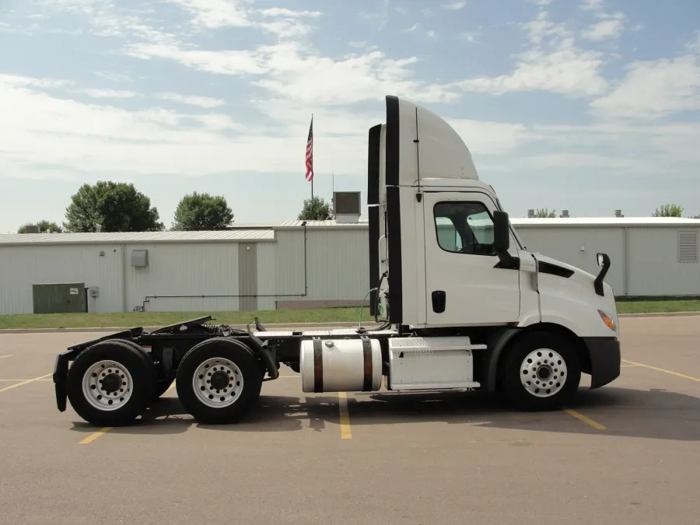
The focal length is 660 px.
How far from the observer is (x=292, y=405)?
918 cm

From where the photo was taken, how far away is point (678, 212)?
79938 mm

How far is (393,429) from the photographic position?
766 centimetres

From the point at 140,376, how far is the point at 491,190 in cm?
493

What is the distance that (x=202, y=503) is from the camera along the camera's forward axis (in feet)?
17.1

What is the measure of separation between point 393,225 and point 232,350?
2.51 meters

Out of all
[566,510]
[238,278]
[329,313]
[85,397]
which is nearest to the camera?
[566,510]

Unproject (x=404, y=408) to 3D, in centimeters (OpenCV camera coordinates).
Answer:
(73, 198, 890)

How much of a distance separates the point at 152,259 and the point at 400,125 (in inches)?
929

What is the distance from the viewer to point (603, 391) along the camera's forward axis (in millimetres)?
9750

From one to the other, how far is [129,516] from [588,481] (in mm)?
3732

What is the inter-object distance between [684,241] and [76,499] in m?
31.5

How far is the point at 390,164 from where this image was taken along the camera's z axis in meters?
8.34

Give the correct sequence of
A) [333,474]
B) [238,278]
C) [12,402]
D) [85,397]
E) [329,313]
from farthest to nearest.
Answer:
[238,278] → [329,313] → [12,402] → [85,397] → [333,474]

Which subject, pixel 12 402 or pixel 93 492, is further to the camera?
pixel 12 402

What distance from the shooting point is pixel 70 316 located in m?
24.8

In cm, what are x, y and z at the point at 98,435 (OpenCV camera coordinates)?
(-289, 199, 755)

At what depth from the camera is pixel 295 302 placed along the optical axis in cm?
2920

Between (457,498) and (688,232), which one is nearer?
(457,498)

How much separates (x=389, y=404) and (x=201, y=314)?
18344mm

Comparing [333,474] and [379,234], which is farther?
[379,234]

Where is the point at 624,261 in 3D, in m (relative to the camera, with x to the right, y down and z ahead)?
(12.86, -0.04, 30.78)

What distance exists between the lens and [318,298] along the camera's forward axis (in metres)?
29.2
